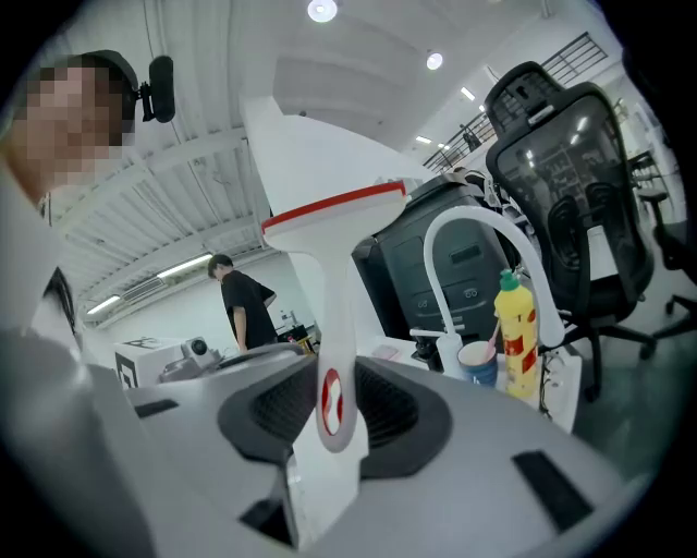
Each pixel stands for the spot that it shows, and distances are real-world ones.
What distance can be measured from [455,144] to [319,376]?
6111 mm

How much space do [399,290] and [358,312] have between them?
254mm

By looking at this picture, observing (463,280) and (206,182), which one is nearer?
(463,280)

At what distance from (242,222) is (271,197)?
2367 mm

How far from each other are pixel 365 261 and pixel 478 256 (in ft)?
2.285

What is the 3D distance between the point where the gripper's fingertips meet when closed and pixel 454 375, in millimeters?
346

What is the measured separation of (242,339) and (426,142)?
6.819 metres

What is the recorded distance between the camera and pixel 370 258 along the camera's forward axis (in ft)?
3.660

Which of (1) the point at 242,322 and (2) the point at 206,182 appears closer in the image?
(1) the point at 242,322

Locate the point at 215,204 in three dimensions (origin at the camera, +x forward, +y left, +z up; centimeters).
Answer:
(196.7, 194.8, 109.5)

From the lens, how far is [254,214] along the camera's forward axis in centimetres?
236.9

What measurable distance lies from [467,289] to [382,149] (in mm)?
2721

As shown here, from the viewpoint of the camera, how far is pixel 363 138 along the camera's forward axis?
2.179 meters

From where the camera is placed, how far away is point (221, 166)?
4.762ft

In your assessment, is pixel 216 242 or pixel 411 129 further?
pixel 411 129

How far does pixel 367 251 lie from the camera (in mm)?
1126

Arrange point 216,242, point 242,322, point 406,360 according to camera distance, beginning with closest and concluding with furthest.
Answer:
1. point 406,360
2. point 242,322
3. point 216,242

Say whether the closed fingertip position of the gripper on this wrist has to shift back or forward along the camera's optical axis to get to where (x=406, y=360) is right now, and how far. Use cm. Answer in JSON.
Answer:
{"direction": "forward", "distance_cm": 36.5}

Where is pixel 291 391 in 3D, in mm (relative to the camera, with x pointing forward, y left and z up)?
(76, 29, -62)

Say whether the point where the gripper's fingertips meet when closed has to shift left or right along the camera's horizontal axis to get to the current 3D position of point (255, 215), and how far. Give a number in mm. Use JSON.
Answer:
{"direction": "left", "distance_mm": 1457}

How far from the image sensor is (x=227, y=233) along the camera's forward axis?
2518 millimetres

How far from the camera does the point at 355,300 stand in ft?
2.360

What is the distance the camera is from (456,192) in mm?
513

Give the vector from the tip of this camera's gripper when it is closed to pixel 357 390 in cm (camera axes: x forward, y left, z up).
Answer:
(-0.9, -1.6, -2.4)

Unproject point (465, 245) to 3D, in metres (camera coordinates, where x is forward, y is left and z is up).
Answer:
(0.532, -0.455, 0.118)

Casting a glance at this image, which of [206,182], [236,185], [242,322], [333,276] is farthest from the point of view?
[236,185]

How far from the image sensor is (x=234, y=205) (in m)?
2.224
